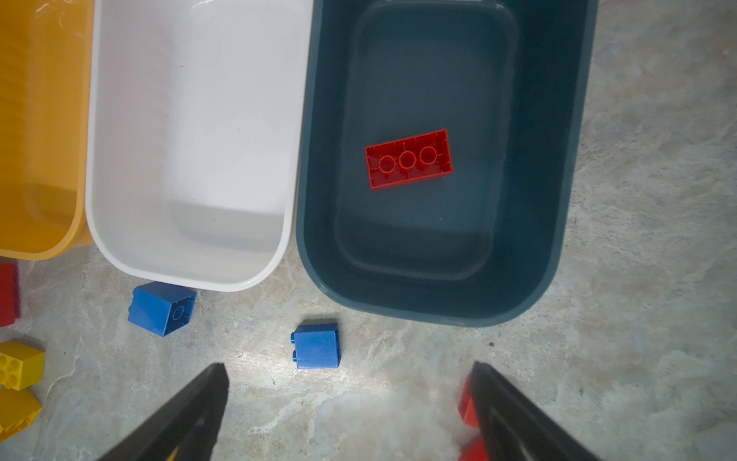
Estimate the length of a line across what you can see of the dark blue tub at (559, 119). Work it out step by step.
True span ≈ 16.5 cm
Opposite edges: (301, 139), (574, 168)
Span in the image = √((574 − 301)² + (168 − 139)²) = 275 px
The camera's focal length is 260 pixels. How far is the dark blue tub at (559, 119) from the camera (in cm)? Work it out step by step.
Depth = focal length × true span ÷ span in the image = 260 × 16.5 ÷ 275 = 15.6 cm
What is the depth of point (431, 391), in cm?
23.3
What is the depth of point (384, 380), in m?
0.239
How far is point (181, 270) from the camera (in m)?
0.200
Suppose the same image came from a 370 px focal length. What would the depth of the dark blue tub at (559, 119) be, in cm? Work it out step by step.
Depth = focal length × true span ÷ span in the image = 370 × 16.5 ÷ 275 = 22.2 cm
